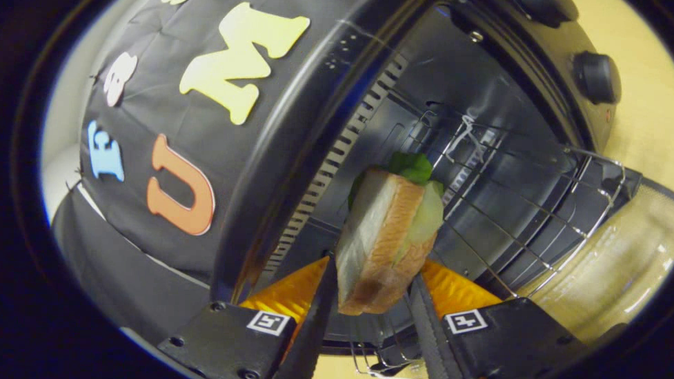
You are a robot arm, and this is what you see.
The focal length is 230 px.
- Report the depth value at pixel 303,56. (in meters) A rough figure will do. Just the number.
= 0.45
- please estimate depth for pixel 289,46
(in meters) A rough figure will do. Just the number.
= 0.44
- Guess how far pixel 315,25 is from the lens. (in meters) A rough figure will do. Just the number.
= 0.41
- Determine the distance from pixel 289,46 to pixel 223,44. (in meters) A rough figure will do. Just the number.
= 0.23
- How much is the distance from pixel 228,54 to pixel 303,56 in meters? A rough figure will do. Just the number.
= 0.24
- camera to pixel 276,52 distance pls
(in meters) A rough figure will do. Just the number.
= 0.45
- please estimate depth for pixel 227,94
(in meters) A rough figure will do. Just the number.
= 0.50
